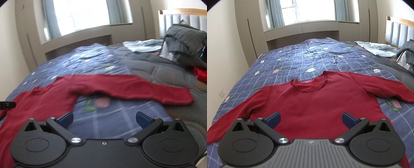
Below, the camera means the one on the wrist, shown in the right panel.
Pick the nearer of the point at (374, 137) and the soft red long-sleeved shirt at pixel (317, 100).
It's the point at (374, 137).
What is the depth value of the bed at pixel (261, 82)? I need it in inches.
Depth: 18.5 inches.
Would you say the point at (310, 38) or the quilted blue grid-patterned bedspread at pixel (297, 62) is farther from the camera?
The point at (310, 38) is further away.
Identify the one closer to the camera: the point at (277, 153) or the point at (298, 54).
It's the point at (277, 153).
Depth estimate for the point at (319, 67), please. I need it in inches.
I'd estimate 20.3 inches.
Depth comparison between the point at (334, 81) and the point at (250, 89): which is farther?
The point at (250, 89).
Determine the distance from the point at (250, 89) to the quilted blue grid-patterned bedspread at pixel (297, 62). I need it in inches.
~14.2 inches
